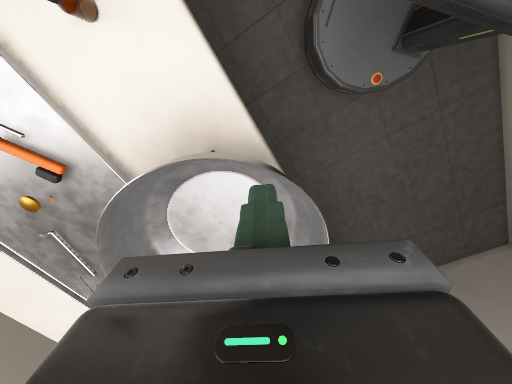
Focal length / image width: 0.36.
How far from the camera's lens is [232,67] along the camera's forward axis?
3.615ft

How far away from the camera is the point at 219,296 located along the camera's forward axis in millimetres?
61

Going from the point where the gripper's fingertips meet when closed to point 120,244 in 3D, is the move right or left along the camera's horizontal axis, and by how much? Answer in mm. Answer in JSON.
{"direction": "left", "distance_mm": 352}

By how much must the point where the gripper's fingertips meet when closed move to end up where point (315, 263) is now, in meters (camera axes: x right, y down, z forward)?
(0.014, 0.021, -0.096)

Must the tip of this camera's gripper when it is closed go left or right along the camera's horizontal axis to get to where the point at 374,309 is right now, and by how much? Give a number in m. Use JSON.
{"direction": "right", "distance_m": 0.024}

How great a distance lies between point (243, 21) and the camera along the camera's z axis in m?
1.010

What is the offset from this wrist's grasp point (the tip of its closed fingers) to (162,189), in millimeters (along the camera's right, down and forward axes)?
(-258, -9, 379)

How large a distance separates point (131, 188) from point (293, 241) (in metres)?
0.470

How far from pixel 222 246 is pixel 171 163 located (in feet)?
1.354

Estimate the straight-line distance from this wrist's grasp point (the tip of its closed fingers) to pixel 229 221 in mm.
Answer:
498

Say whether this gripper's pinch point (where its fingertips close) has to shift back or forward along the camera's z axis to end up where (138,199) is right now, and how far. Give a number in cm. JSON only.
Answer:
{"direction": "forward", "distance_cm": 34.3}

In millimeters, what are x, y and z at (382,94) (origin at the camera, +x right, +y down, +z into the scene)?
(721, -555, 1147)

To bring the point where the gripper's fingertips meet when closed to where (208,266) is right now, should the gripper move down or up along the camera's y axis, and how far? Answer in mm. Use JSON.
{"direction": "down", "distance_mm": 24}

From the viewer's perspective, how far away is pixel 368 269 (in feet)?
0.207

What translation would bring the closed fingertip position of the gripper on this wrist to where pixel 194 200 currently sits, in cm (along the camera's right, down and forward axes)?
(-18.8, 2.3, 43.4)

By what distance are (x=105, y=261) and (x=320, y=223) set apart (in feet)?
1.686

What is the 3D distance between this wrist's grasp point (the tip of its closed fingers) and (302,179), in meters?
1.277

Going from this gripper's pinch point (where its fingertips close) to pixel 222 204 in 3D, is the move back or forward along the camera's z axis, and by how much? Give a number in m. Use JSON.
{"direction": "forward", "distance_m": 0.448}

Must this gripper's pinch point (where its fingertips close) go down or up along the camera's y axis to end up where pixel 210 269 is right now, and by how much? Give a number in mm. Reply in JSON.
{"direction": "down", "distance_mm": 24}

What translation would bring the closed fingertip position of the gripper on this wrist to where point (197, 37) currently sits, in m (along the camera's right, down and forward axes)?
(-0.135, -0.344, 0.281)
